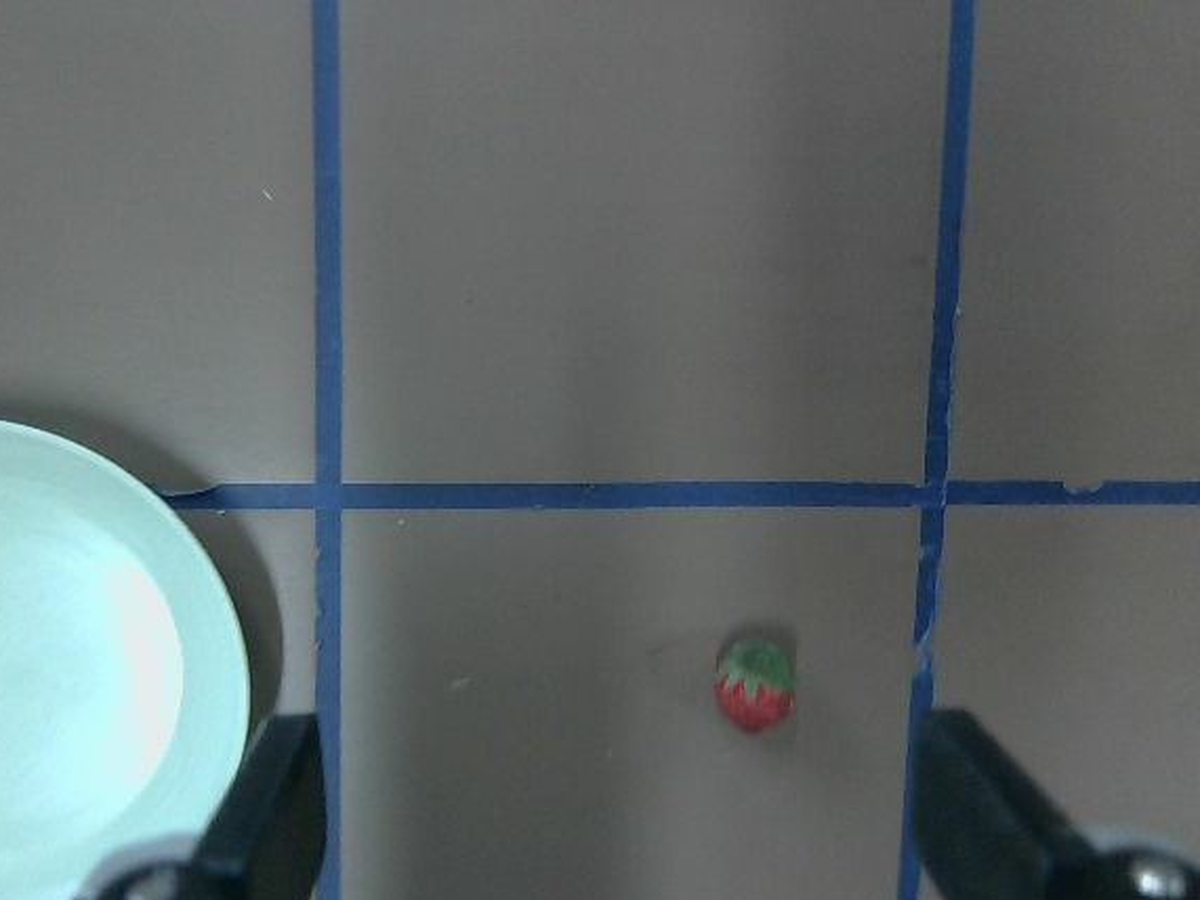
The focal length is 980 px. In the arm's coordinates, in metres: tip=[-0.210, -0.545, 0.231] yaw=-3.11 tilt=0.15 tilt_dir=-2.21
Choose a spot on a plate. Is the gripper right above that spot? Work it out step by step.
Plate: at (53, 661)
Where the gripper would land: (534, 547)
Offset right in the picture ≈ -0.182 m
Offset up in the picture ≈ -0.037 m
Picture right, in the arm's axes = (cos(yaw), sin(yaw)) = (cos(-3.11), sin(-3.11)) = (-1.000, -0.032)
Picture up, in the arm's axes = (-sin(yaw), cos(yaw)) = (0.032, -1.000)
Move = offset right · picture right + offset up · picture up = -0.182 · (-1.000, -0.032) + (-0.037) · (0.032, -1.000) = (0.181, 0.043) m
Target = tip + move = (-0.210, -0.545) + (0.181, 0.043) = (-0.029, -0.502) m
Length of the move = √(0.181² + 0.043²) = 0.186 m
Lined up (within 0.02 m)? 0.186 ≥ 0.02, so no
